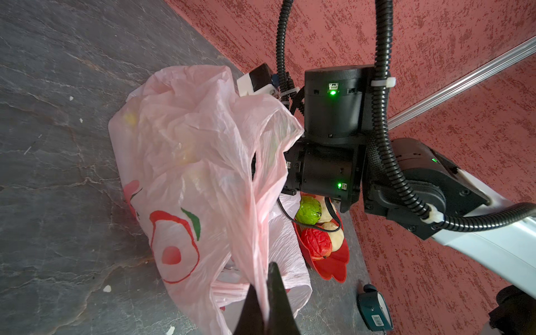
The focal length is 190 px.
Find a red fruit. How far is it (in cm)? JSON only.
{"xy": [315, 239], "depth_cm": 42.0}
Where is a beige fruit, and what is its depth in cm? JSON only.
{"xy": [335, 236], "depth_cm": 46.5}
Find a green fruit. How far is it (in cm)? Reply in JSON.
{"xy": [310, 212], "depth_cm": 44.7}
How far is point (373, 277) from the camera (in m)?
0.731
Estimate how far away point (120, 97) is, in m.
0.276
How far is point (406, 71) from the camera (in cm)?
67.7
